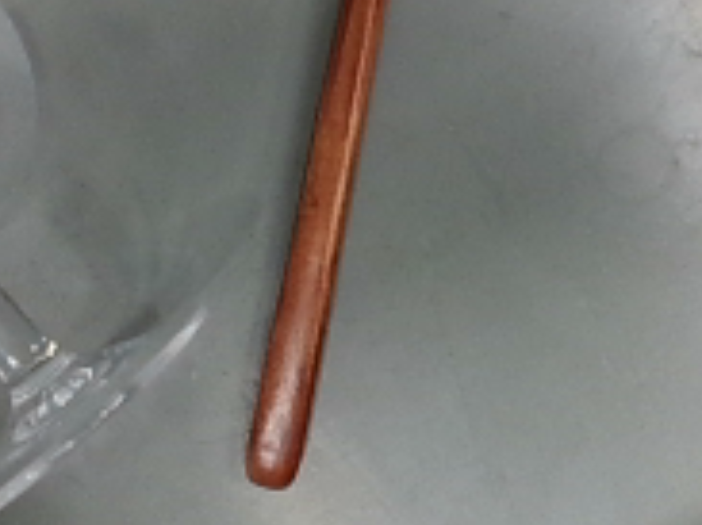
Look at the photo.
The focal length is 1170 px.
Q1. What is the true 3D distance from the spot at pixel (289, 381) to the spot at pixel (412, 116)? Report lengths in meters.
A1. Approximately 0.065 m.

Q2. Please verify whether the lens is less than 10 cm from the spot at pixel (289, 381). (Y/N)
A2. N

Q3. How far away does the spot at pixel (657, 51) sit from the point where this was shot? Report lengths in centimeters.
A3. That's 24.7 cm.

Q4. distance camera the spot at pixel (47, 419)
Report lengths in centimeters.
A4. The spot at pixel (47, 419) sits about 27.8 cm away.

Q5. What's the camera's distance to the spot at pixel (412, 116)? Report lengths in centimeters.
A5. I'd estimate 25.6 cm.

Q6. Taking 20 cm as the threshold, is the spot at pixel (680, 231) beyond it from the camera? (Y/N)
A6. Y

